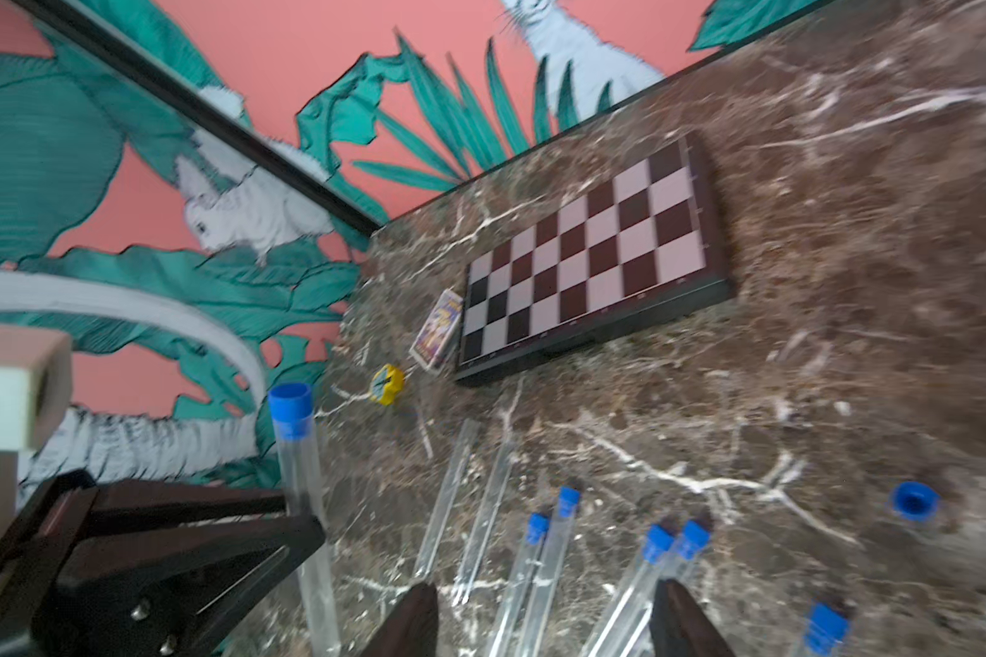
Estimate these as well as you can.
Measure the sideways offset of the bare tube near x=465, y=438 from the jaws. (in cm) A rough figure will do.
Left by 8 centimetres

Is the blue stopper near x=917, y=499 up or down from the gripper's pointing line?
Down

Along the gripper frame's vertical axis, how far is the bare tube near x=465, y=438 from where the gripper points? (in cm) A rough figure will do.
Down by 17 centimetres

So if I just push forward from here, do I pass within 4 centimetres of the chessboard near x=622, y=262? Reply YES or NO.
NO

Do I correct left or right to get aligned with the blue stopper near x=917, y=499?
Right

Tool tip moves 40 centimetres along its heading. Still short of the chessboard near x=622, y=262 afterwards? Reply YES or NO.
NO

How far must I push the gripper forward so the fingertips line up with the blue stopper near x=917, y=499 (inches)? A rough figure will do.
4 inches

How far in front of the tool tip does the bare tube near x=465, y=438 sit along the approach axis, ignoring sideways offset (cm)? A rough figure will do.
29 centimetres

